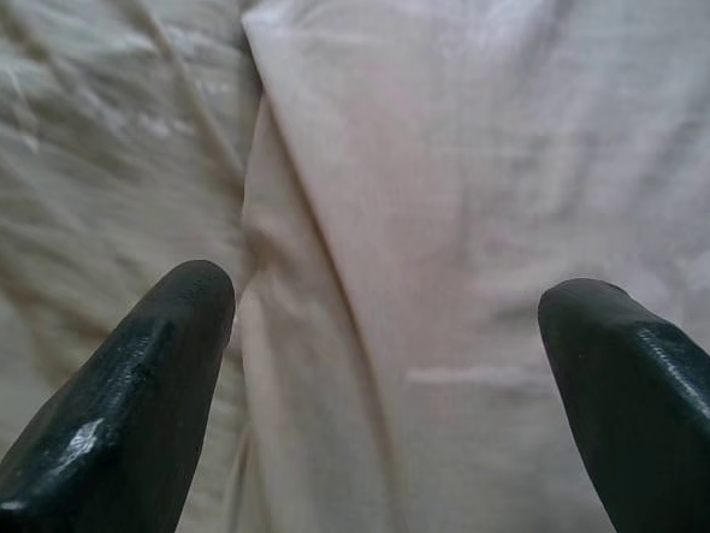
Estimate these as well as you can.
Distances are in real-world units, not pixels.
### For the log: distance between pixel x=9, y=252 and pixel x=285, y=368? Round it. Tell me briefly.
Close to 14cm.

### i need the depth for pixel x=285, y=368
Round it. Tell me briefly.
It's roughly 17cm from the lens.

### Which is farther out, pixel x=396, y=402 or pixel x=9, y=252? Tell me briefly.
Pixel x=9, y=252 is further away.

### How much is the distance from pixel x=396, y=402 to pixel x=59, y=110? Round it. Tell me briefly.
Straight line: 21cm.

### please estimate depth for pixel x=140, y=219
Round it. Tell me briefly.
I'd say 23cm.

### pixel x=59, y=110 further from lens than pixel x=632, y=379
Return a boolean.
true

